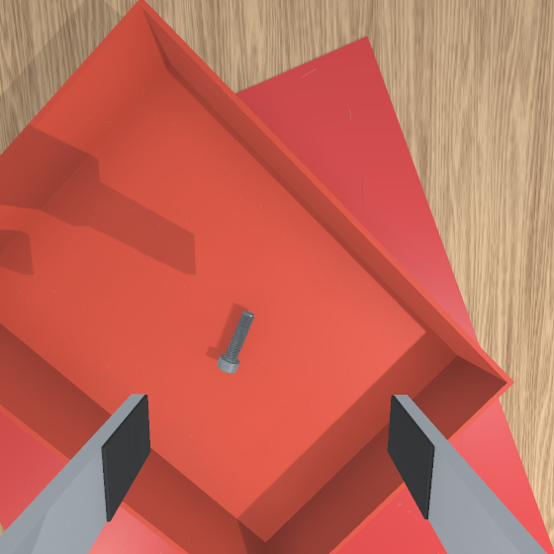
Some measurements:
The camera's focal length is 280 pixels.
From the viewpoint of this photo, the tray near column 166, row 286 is 209 millimeters away.
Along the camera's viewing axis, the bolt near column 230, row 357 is 205 millimeters out.
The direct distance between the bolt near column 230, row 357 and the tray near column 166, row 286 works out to 72 millimeters.
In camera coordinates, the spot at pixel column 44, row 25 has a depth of 192 millimeters.
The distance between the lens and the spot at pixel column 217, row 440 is 223 millimeters.
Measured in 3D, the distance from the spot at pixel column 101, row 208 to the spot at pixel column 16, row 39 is 128 millimeters.
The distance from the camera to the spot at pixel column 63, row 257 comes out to 204 millimeters.
